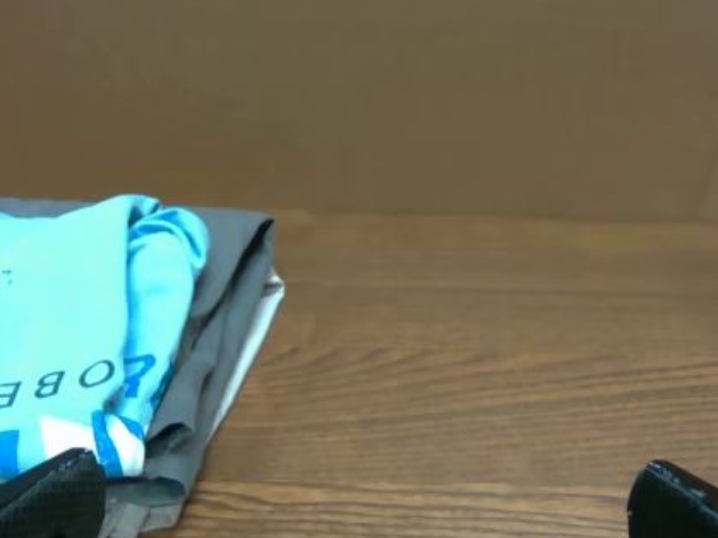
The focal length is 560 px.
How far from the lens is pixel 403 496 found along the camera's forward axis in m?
0.290

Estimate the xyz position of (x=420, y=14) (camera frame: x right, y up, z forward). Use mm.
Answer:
(56, 231, 511)

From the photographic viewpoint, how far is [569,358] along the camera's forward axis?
39.4 centimetres

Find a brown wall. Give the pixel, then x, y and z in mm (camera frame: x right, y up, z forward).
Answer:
(422, 77), at (61, 184, 540)

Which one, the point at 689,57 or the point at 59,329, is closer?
the point at 59,329

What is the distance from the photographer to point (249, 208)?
615 millimetres

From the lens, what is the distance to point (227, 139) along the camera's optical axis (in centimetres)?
57.6

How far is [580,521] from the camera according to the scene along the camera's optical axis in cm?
27.6

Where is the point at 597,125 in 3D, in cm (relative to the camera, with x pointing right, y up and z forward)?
(24.2, 14.5, 56.1)

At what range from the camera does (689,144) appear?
57.1 centimetres

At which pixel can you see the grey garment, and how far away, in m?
(225,319), 0.354 m

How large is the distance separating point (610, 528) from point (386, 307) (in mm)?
227

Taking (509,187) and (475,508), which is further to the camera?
(509,187)

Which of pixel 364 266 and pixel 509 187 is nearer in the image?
pixel 364 266

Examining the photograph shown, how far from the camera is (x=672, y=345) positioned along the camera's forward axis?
1.349 ft

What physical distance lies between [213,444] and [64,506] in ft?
0.811

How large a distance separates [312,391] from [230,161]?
31.5 cm

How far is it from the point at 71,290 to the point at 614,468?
0.998 ft

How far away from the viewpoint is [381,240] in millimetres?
550
